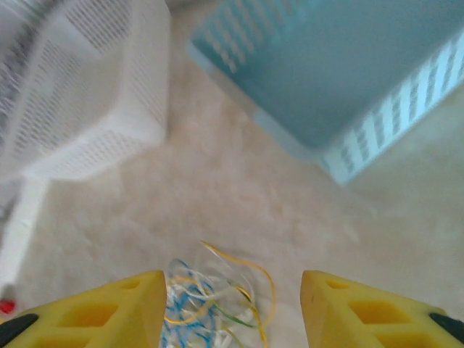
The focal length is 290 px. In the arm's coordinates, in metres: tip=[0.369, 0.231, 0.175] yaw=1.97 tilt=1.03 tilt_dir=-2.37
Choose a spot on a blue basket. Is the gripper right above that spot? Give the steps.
Blue basket: at (320, 70)
Where the gripper would land: (343, 305)
Error right in the image ≈ 0.019 m, ignoring height (the point only appears left of the landing spot because of the viewpoint)
Error up in the image ≈ 0.220 m
Image right, in the arm's axes = (cos(yaw), sin(yaw)) = (cos(1.97), sin(1.97)) = (-0.389, 0.921)
Image up, in the arm's axes = (-sin(yaw), cos(yaw)) = (-0.921, -0.389)
Move = error right × image right + error up × image up = 0.019 × (-0.389, 0.921) + 0.220 × (-0.921, -0.389) = (-0.210, -0.068) m
New position = tip + move = (0.369, 0.231) + (-0.210, -0.068) = (0.159, 0.163) m
Length of the move = √((-0.210)² + (-0.068)²) = 0.221 m
Lined up (within 0.02 m)? 0.221 ≥ 0.02, so no
